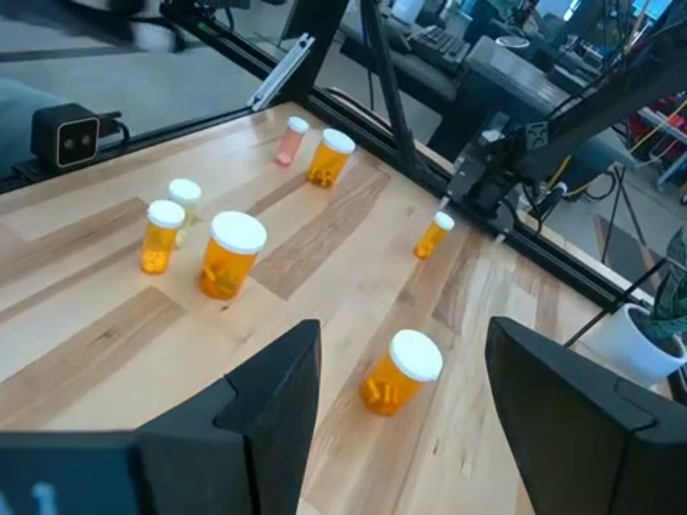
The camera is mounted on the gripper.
**Counting pixel columns from the left edge, does the white cap @ (236, 229) come before the middle column?**
yes

**A point one quarter of the way from the orange medicine bottle @ (408, 365) toward the white cap @ (236, 229) lies on which side of the orange medicine bottle @ (408, 365), right or left?**
left

